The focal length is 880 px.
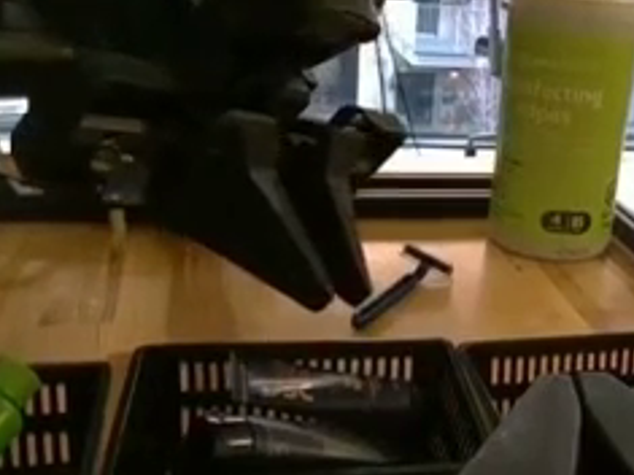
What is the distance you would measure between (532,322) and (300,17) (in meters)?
0.316

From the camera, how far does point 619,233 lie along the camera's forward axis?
72.1cm

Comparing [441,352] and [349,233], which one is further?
[441,352]

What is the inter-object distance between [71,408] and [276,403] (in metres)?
0.094

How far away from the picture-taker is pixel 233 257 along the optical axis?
351mm

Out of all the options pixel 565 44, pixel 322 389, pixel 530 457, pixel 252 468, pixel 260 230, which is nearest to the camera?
pixel 530 457

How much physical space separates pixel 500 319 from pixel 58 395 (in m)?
0.292

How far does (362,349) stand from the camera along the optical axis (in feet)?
1.463

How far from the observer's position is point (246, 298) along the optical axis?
614mm

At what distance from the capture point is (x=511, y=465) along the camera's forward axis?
76 millimetres

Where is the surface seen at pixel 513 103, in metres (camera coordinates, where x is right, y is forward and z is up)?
(0.154, 0.668, 0.104)

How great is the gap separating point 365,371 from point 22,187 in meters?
0.390

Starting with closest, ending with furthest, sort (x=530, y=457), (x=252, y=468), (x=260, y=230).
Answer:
(x=530, y=457)
(x=260, y=230)
(x=252, y=468)

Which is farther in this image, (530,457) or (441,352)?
(441,352)

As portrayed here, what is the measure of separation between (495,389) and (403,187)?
0.377 metres

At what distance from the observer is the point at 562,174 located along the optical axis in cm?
65.7

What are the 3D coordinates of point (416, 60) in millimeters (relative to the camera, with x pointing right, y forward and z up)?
(415, 3551, 713)

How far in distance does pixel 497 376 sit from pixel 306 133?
0.163 metres

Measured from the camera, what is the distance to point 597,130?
0.644 metres

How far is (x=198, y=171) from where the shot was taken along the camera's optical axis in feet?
1.145

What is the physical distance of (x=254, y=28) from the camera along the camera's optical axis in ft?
1.192

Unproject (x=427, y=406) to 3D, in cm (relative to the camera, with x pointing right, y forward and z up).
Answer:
(5.6, 43.2, -8.4)
